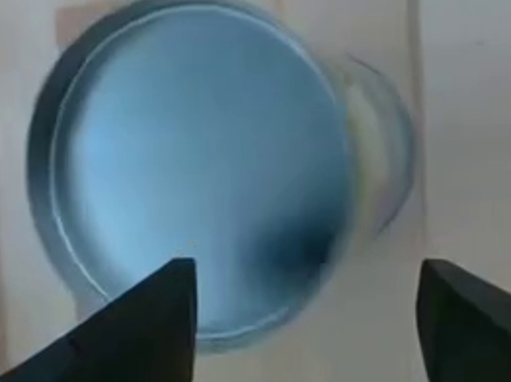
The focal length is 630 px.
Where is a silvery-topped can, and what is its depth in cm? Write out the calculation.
Position in the image: (201, 168)
Edges: (39, 96), (348, 251)
Size in pixels = √((348 − 39)² + (251 − 96)²) = 346 px
Actual size ≈ 6.8 cm
Distance from the camera = focal length × actual size ÷ size in pixels = 630 × 6.8 ÷ 346 = 12.4 cm
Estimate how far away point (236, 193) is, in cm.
11.6
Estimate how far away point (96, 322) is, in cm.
7.8
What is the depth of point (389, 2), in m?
0.198
